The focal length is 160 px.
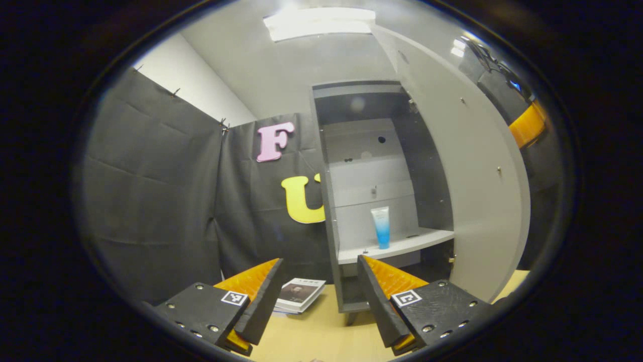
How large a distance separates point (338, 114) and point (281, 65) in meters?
1.714

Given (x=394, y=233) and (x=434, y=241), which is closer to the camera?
(x=434, y=241)

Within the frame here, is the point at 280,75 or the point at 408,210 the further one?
the point at 280,75

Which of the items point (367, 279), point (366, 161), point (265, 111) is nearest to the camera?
point (367, 279)

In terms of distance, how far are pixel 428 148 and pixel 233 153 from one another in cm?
124.9

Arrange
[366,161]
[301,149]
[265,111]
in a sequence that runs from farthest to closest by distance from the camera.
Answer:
[265,111] → [301,149] → [366,161]

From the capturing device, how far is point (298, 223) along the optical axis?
2.984 ft

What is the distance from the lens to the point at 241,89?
1819mm

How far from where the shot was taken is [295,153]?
1.073m

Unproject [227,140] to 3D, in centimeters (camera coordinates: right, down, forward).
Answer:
(-77.7, -40.8, 115.5)

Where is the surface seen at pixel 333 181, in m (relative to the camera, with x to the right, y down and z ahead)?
(0.065, -0.006, 0.729)

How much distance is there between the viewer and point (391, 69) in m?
1.573

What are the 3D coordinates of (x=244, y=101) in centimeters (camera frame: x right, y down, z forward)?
(-124.9, -154.0, 214.6)

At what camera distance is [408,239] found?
1.474 feet

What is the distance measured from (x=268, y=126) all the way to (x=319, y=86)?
2.553 feet

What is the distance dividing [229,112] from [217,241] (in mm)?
1876

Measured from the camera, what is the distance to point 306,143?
1.092 meters

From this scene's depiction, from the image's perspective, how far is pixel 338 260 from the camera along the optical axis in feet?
1.207

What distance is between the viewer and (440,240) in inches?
12.59

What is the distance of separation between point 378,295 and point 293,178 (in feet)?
3.125

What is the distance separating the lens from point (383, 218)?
1.421 feet

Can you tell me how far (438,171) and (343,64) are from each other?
210.4cm

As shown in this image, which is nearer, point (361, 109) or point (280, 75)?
point (361, 109)
